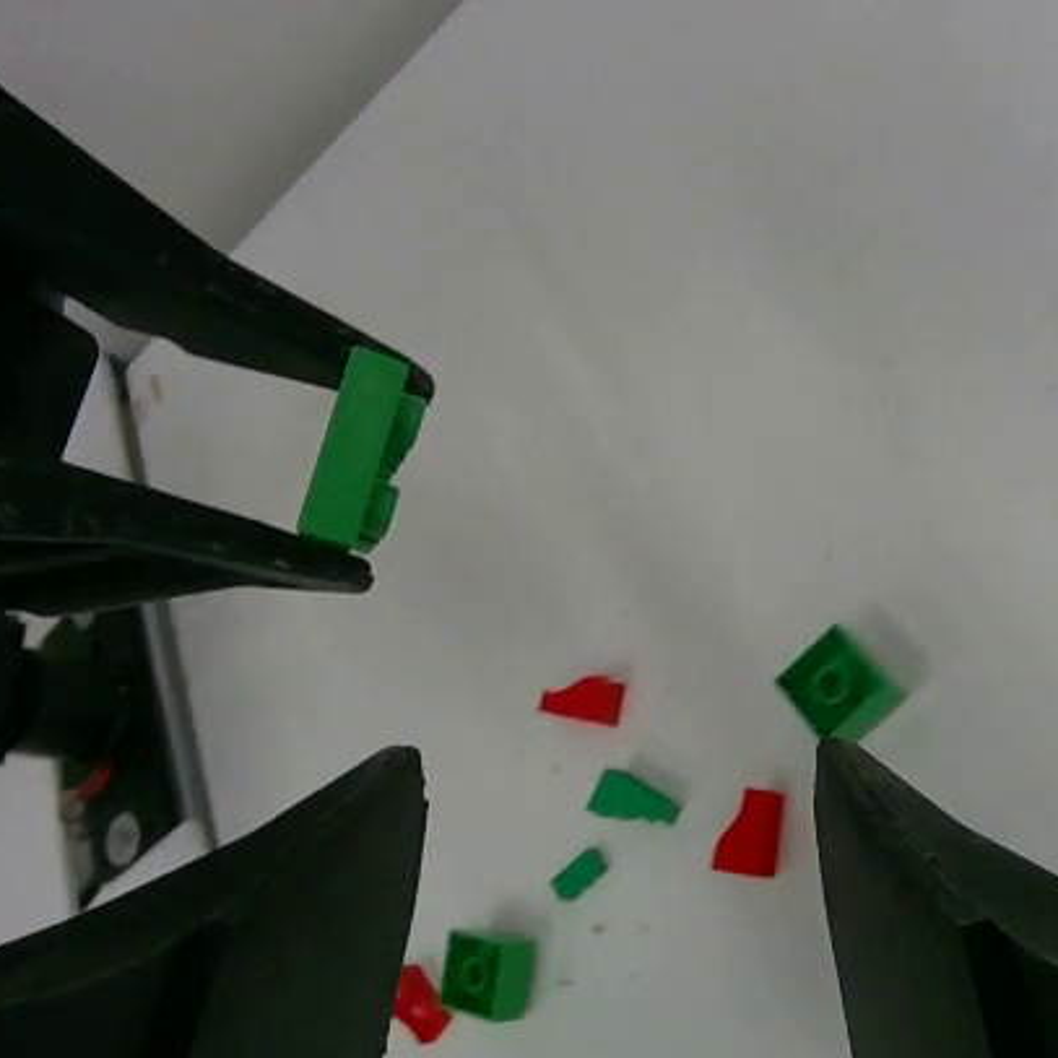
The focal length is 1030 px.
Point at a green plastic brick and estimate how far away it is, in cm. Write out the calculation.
Pixel: (490, 968)
Edges: (446, 972), (531, 981)
Apparent span = √((531 − 446)² + (981 − 972)²) = 85 px
True span ≈ 3.6 cm
Depth = focal length × true span ÷ apparent span = 1030 × 3.6 ÷ 85 = 43.6 cm
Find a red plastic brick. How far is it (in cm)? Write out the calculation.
Pixel: (749, 846)
Edges: (744, 875), (755, 787)
Apparent span = √((755 − 744)² + (875 − 787)²) = 89 px
True span ≈ 3.2 cm
Depth = focal length × true span ÷ apparent span = 1030 × 3.2 ÷ 89 = 37.0 cm
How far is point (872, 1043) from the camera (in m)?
0.11
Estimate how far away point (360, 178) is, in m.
0.63
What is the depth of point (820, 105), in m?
0.45
